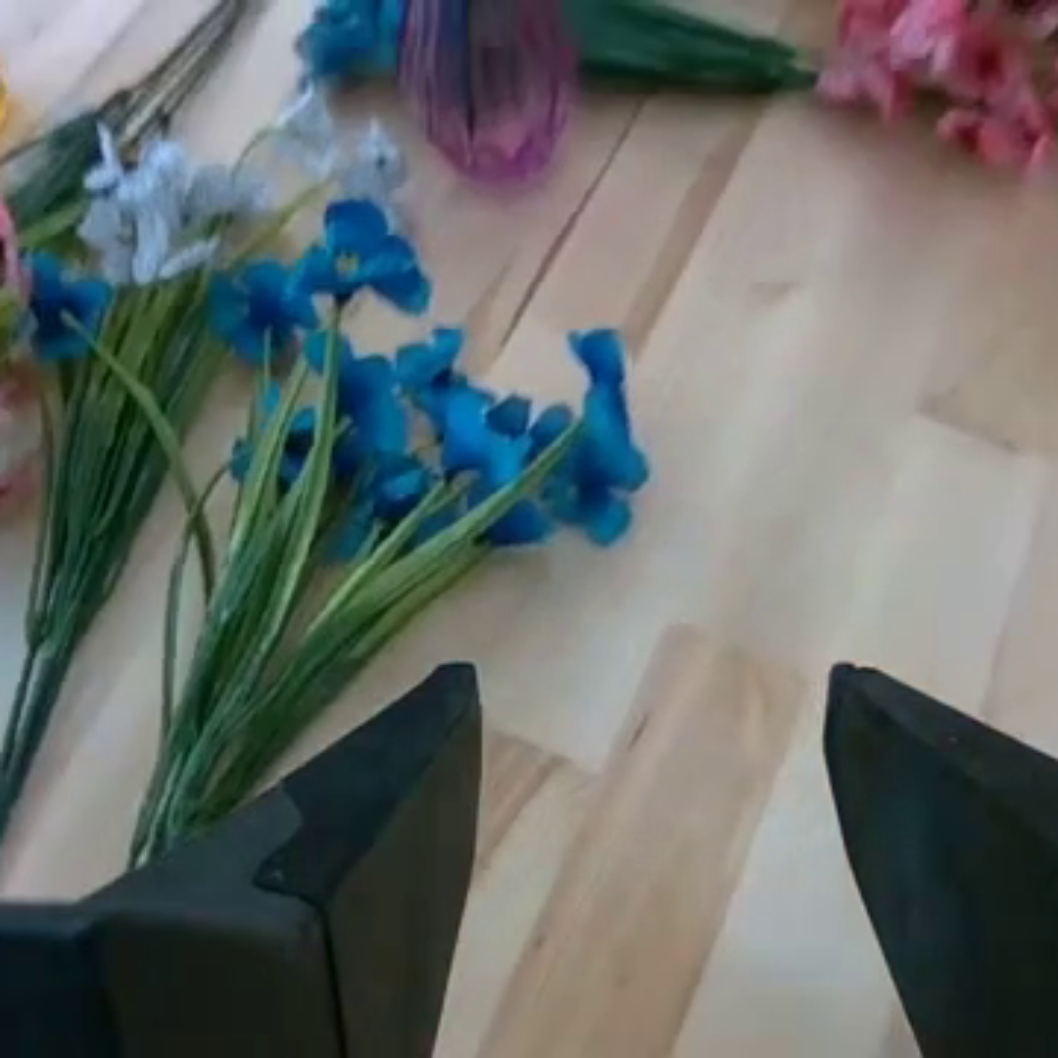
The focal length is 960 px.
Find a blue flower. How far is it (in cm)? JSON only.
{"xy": [362, 260], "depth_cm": 23.6}
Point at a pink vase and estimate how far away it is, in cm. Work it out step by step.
Pixel: (486, 54)
Edge pixels: (407, 92), (571, 92)
Size in the image = 571 - 407 = 164 px
Actual size ~ 5.5 cm
Depth = focal length * actual size / size in the image = 960 * 5.5 / 164 = 32.2 cm
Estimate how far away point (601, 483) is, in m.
0.28
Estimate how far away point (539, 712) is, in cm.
26.4
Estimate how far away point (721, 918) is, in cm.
23.9
